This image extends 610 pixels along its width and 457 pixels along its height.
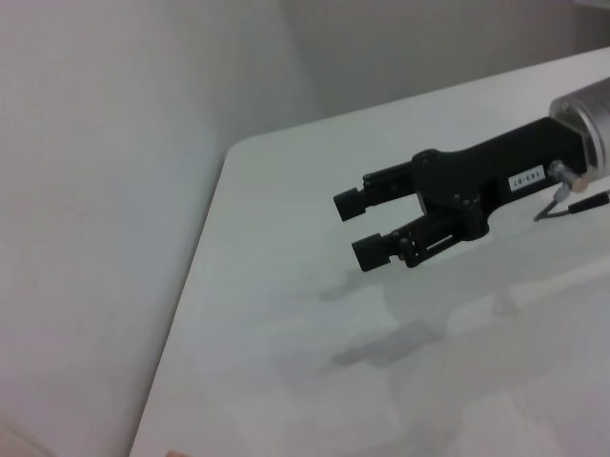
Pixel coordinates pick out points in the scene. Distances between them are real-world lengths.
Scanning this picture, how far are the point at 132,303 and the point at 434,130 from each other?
1.142 ft

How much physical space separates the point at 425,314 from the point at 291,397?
117 millimetres

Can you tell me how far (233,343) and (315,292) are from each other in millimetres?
78

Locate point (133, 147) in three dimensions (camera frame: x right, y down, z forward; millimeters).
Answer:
(-146, -75, 518)

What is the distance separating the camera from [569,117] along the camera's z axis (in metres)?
0.36

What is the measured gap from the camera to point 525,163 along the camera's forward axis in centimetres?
35.3

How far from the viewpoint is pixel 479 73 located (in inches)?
36.22

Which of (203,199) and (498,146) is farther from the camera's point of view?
(203,199)

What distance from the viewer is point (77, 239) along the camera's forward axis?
432mm

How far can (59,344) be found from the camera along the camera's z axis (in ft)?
1.32

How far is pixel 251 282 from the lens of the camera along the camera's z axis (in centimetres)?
51.6

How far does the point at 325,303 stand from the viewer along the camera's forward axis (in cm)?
47.3

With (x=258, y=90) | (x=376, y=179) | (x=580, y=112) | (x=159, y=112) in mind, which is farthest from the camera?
(x=258, y=90)

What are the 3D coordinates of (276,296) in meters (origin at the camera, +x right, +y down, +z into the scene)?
(-0.018, 0.056, 0.494)

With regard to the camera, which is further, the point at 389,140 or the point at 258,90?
the point at 258,90

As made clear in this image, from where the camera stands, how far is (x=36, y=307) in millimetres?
385

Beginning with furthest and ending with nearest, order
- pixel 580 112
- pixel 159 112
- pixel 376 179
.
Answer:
pixel 159 112
pixel 376 179
pixel 580 112

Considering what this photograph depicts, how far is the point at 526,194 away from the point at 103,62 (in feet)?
1.15

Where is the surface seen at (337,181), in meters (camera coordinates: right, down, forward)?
(0.040, -0.051, 0.591)

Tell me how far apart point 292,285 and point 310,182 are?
0.14 m

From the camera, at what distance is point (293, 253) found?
1.733 feet

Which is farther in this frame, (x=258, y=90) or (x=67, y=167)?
(x=258, y=90)
